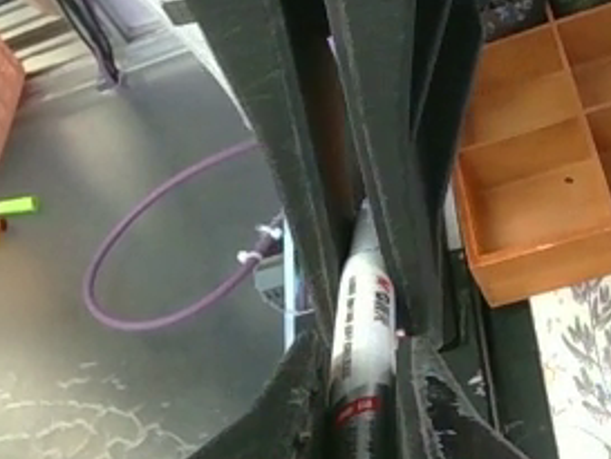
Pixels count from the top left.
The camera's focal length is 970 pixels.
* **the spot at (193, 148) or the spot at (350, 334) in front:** spot at (350, 334)
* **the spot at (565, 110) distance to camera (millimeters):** 642
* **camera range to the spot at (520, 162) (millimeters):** 639
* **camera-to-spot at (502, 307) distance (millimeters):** 609
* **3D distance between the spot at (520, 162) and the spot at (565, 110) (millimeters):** 47
